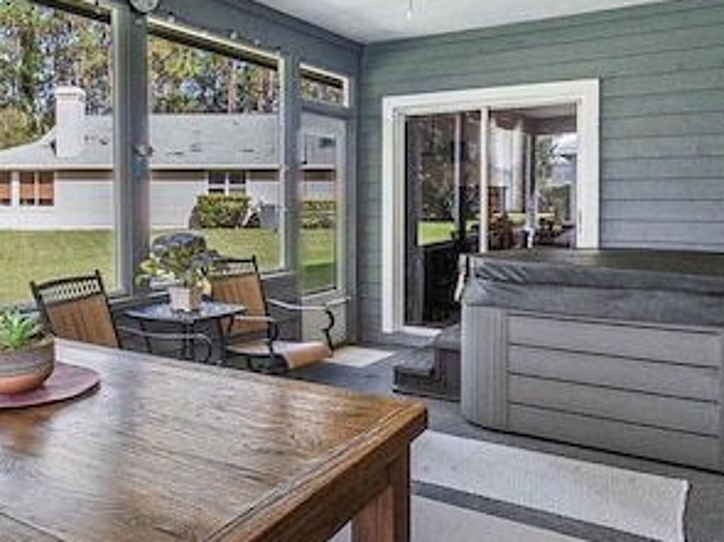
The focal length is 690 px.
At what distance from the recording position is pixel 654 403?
3941mm

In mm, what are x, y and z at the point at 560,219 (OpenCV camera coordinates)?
(1572, -451, 6109)

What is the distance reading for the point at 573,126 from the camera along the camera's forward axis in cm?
593

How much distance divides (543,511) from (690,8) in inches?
153

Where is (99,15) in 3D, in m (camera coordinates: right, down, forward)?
(-1.55, -1.52, 3.79)

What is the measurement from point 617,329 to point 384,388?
1713mm

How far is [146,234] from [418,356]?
215cm

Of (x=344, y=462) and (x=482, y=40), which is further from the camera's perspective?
(x=482, y=40)

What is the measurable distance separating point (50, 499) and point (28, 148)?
9.76 feet

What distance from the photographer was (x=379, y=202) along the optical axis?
21.2 feet

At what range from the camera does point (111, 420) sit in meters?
1.36

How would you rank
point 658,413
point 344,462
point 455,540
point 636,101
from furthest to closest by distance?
point 636,101
point 658,413
point 455,540
point 344,462

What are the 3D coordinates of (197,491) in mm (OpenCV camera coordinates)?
(-257, 335, 1057)

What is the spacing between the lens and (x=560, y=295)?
4.06m

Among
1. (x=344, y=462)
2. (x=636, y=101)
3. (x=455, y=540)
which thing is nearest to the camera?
(x=344, y=462)

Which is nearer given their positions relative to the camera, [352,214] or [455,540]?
[455,540]

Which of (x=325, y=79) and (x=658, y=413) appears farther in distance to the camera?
(x=325, y=79)

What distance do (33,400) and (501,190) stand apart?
531 cm

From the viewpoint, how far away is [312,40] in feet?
18.6

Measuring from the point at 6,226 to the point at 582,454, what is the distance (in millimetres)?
3283

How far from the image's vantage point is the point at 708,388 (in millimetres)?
3829

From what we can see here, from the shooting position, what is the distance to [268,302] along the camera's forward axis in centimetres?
525

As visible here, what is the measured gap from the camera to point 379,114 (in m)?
6.42
